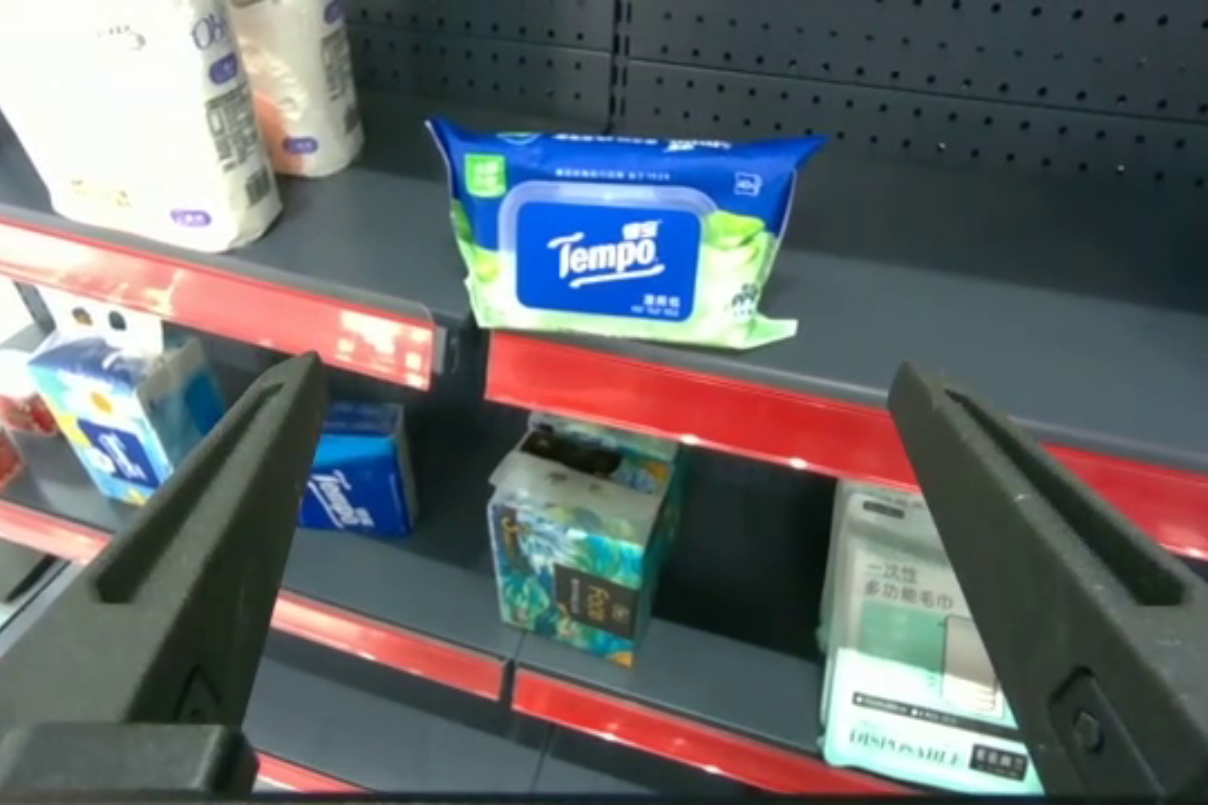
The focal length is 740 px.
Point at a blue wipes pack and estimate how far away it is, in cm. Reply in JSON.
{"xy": [614, 235], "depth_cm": 37.8}
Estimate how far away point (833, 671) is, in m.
0.634
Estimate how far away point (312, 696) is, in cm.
93.8
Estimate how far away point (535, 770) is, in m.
0.850
